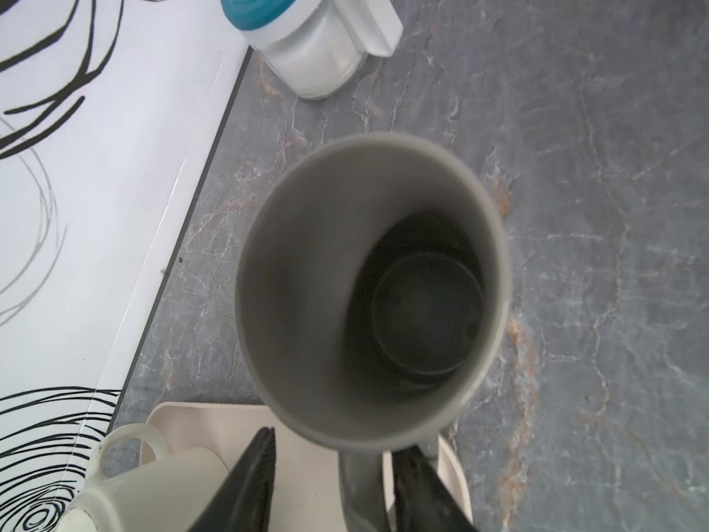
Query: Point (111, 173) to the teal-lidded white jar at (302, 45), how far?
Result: Somewhere around 215 mm.
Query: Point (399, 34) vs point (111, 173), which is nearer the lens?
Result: Looks like point (399, 34).
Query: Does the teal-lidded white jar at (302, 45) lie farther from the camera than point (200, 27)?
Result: no
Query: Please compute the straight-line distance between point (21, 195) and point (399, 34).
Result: It comes to 316 mm.
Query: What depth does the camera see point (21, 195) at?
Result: Close to 225 mm.
